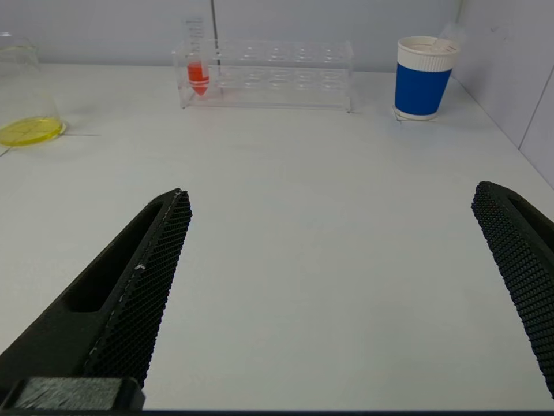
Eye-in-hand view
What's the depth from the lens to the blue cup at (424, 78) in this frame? About 45.6 centimeters.
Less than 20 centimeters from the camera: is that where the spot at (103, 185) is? no
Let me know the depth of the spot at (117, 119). About 50.9 centimeters.
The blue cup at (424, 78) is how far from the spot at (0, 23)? The distance is about 70.3 centimeters.
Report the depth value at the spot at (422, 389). It's about 21.1 centimeters away.
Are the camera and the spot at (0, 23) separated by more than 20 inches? yes
